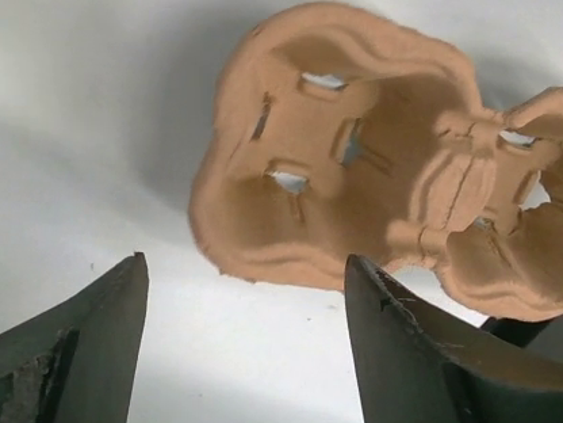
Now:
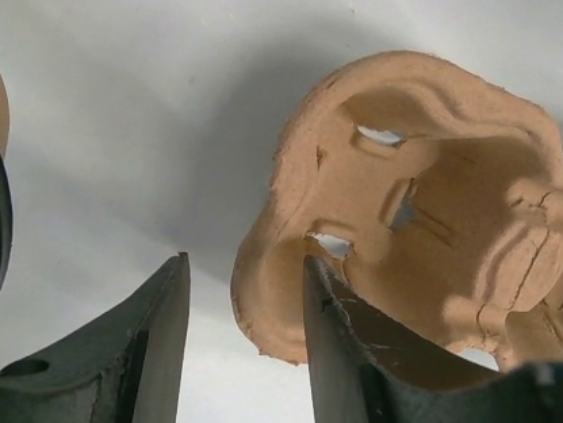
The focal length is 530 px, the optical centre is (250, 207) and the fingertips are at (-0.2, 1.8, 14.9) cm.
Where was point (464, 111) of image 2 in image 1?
[380, 52]
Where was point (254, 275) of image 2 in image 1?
[206, 205]
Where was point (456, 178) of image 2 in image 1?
[394, 115]
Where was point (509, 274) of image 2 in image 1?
[439, 197]
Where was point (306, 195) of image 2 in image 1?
[246, 134]
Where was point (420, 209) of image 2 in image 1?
[364, 145]
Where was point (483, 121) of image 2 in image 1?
[399, 60]
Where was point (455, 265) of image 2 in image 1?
[393, 192]
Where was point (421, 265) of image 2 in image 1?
[368, 195]
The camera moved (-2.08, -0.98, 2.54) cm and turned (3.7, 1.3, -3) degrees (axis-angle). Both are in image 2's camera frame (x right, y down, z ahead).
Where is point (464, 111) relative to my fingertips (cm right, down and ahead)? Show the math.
Match in image 1: (380, 52)
Lens distortion: small
Without the rotation = (380, 52) rotated by (-3.7, -1.3, 3) degrees = (372, 96)
Parallax in x = 372 − 464 = -92 px
Pixels from centre = 372 − 250 = 122 px
Depth = (focal length × move right − pixels from centre × move ahead) / parallax = (530 × (-2.08) − 122 × 2.54) / (-92) = (-1102.4 − 309.88) / (-92) = -1412.28 / (-92) = 15.4 cm
Right of the camera = (x − centre x) × depth / focal length = (464 − 250) × 15.4 / 530 = 6.2 cm
Down from the camera = (y − centre y) × depth / focal length = (111 − 207) × 15.4 / 530 = -2.8 cm
Offset = (right, down, depth) − fingertips = (6.2, -2.8, 15.4) − (-0.2, 1.8, 14.9) = (6.4, -4.6, 0.5) cm
Would closing now pinch that exact spot? no
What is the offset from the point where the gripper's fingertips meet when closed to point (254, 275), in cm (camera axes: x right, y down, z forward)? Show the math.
Match in image 1: (206, 205)
Lens distortion: small
Without the rotation = (206, 205) rotated by (-3.7, -1.3, 3) degrees = (193, 237)
Parallax in x = 193 − 254 = -61 px
Pixels from centre = 193 − 250 = -57 px
Depth = (focal length × move right − pixels from centre × move ahead) / parallax = (530 × (-2.08) − (-57) × 2.54) / (-61) = (-1102.4 − (-144.78)) / (-61) = -957.62 / (-61) = 15.7 cm
Right of the camera = (x − centre x) × depth / focal length = (254 − 250) × 15.7 / 530 = 0.1 cm
Down from the camera = (y − centre y) × depth / focal length = (275 − 207) × 15.7 / 530 = 2.0 cm
Offset = (right, down, depth) − fingertips = (0.1, 2.0, 15.7) − (-0.2, 1.8, 14.9) = (0.3, 0.2, 0.8) cm
Would closing now pinch that exact spot? yes
